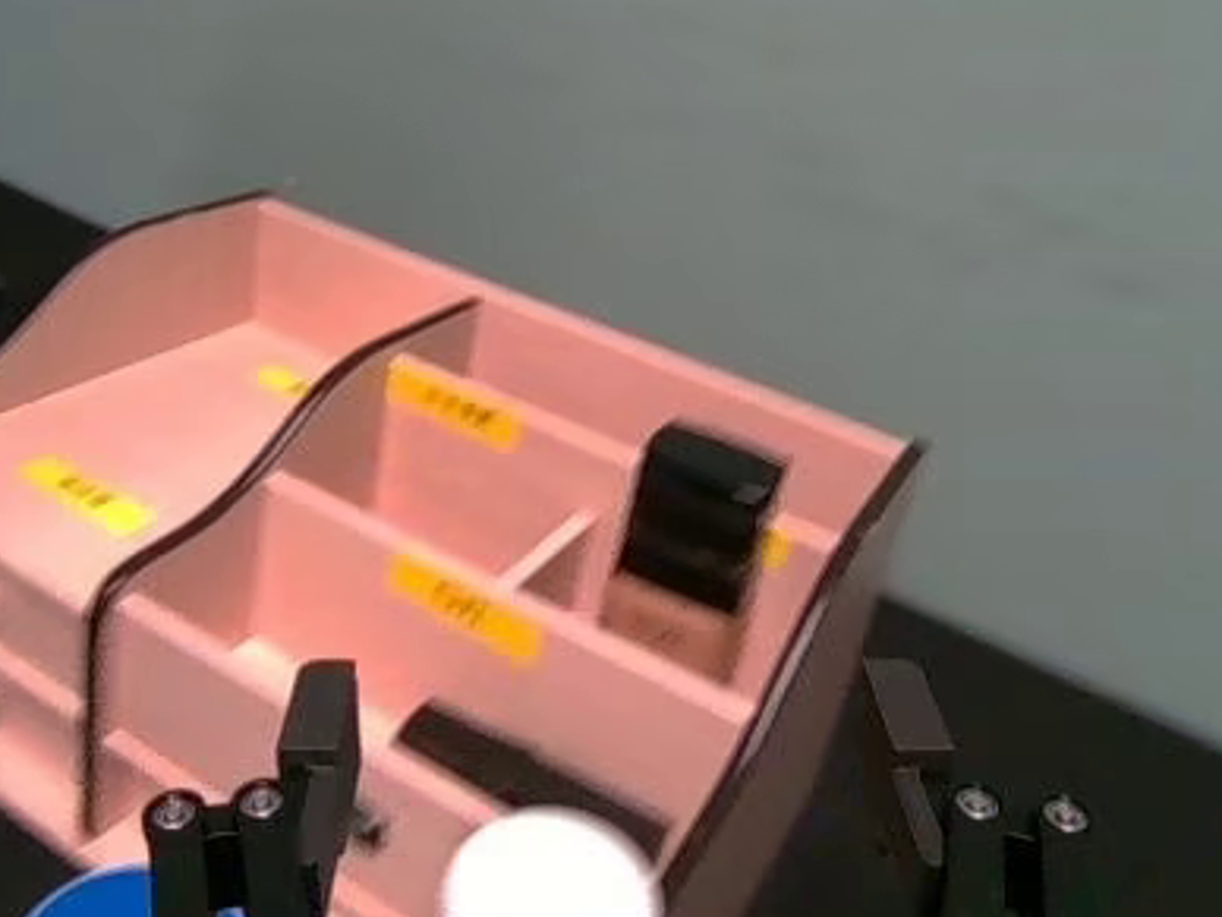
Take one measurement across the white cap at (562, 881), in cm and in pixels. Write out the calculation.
Real size ≈ 3.7 cm
Opposite edges: (438, 898), (654, 870)
Size in the image = sqrt((654 - 438)^2 + (898 - 870)^2) = 218 px
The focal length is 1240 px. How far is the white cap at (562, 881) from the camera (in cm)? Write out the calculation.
Depth = focal length * real size / size in the image = 1240 * 3.7 / 218 = 21.0 cm
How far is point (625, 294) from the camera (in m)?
0.615
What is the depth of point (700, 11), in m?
0.556
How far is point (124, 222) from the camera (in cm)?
80.4
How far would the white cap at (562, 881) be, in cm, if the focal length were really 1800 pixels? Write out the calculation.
Depth = focal length * real size / size in the image = 1800 * 3.7 / 218 = 30.6 cm
